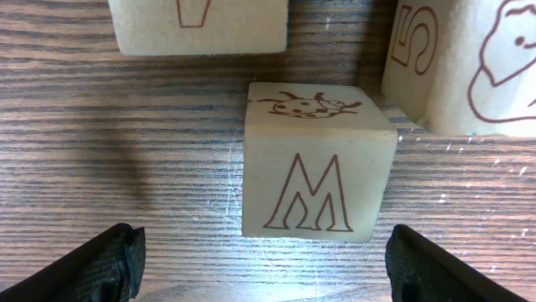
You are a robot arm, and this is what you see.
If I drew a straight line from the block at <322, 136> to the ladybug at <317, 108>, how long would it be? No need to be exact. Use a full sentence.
As the crow flies, the block at <322, 136> to the ladybug at <317, 108> is 1 cm.
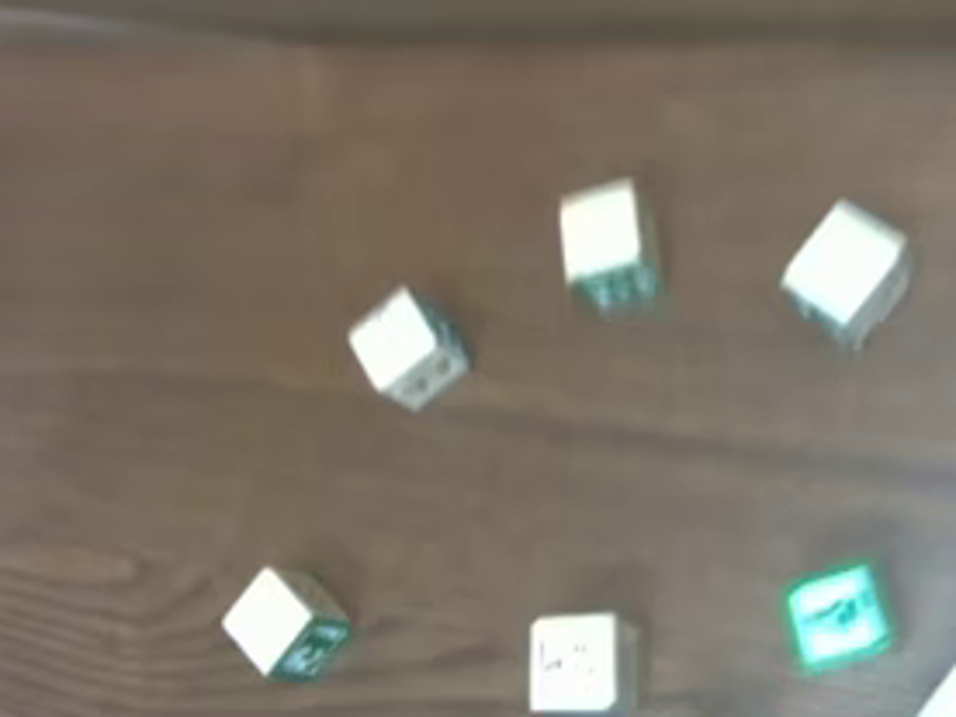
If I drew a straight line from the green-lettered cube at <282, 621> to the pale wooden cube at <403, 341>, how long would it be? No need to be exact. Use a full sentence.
As the crow flies, the green-lettered cube at <282, 621> to the pale wooden cube at <403, 341> is 12 cm.
